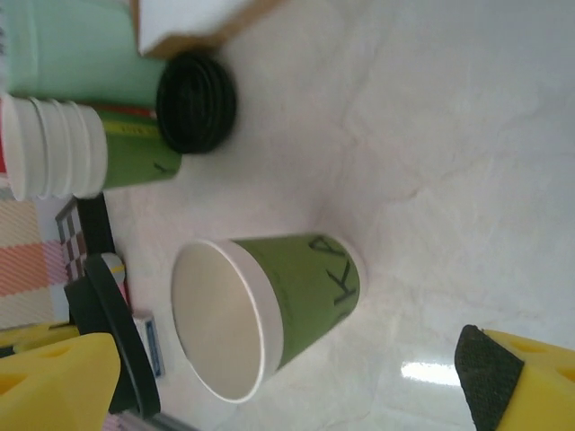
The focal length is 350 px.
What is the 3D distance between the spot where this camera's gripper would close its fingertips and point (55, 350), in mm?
55

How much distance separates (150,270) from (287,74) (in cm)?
35.6

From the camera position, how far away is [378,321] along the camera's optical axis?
9.57 inches

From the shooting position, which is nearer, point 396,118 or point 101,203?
point 396,118

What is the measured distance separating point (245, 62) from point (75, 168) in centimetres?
17.2

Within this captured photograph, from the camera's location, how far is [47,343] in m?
0.183

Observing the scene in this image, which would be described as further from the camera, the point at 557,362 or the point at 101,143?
the point at 101,143

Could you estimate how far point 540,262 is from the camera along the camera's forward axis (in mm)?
172

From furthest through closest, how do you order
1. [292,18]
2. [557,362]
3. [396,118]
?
[292,18] > [396,118] > [557,362]

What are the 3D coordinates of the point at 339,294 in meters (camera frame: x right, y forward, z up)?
(0.034, 0.214, -0.047)

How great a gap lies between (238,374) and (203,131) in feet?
0.723

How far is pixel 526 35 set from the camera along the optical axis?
16.6 cm

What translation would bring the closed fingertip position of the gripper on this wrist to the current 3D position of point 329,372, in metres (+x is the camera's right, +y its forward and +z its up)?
(0.035, 0.190, -0.090)

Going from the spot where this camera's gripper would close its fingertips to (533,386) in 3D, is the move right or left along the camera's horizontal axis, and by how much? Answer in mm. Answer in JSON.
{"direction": "right", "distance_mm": 46}

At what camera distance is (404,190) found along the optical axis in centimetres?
21.9

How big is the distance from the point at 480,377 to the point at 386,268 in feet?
0.501

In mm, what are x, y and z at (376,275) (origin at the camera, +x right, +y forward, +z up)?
(64, 240, -40)

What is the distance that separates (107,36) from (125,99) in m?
0.060

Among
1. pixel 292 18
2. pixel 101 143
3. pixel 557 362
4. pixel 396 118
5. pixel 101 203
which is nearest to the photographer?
pixel 557 362

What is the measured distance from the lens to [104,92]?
33.7 cm

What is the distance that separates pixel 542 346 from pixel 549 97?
137 millimetres

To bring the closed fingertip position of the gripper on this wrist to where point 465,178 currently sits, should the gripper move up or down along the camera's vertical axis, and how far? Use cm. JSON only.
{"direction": "up", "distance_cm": 5.6}

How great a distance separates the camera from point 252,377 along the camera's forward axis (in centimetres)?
17.1

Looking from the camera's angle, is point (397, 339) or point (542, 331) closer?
point (542, 331)

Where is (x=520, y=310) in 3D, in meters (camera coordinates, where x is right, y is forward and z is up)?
(0.123, 0.181, -0.048)

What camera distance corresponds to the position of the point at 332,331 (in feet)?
0.900

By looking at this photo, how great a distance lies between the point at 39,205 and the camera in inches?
27.24
